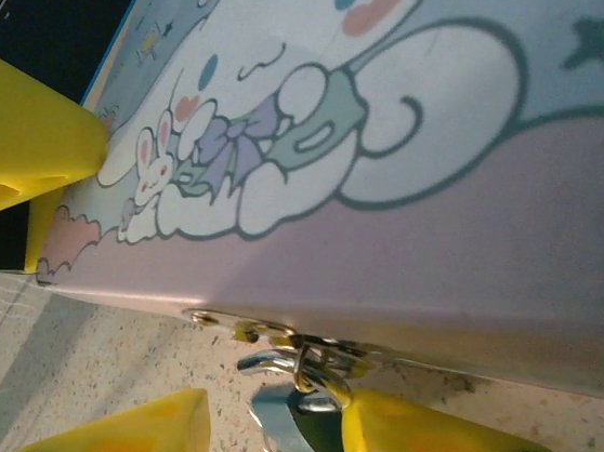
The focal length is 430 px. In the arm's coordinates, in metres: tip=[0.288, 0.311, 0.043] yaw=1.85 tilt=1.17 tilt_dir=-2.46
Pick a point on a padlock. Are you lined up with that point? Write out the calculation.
Padlock: at (288, 430)
Where the gripper would land if lowered vertically: (297, 415)
Offset right in the picture ≈ -0.006 m
Offset up in the picture ≈ -0.002 m
Picture right, in the arm's axes = (cos(yaw), sin(yaw)) = (cos(1.85), sin(1.85)) = (-0.276, 0.961)
Picture up, in the arm's axes = (-sin(yaw), cos(yaw)) = (-0.961, -0.276)
Move = offset right * picture right + offset up * picture up = -0.006 * (-0.276, 0.961) + (-0.002) * (-0.961, -0.276) = (0.004, -0.005) m
Target = tip + move = (0.288, 0.311) + (0.004, -0.005) = (0.292, 0.306) m
Length of the move = sqrt(0.004^2 + (-0.005)^2) = 0.006 m
Lined up (within 0.02 m)? 0.006 < 0.02, so yes
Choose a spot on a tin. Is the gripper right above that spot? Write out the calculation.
Tin: at (408, 205)
Where the gripper would land if lowered vertically: (297, 415)
Offset right in the picture ≈ 0.055 m
Offset up in the picture ≈ 0.003 m
Picture right, in the arm's axes = (cos(yaw), sin(yaw)) = (cos(1.85), sin(1.85)) = (-0.276, 0.961)
Picture up, in the arm's axes = (-sin(yaw), cos(yaw)) = (-0.961, -0.276)
Move = offset right * picture right + offset up * picture up = 0.055 * (-0.276, 0.961) + 0.003 * (-0.961, -0.276) = (-0.018, 0.052) m
Target = tip + move = (0.288, 0.311) + (-0.018, 0.052) = (0.270, 0.363) m
Length of the move = sqrt((-0.018)^2 + 0.052^2) = 0.055 m
Lined up (within 0.02 m)? 0.055 >= 0.02, so no
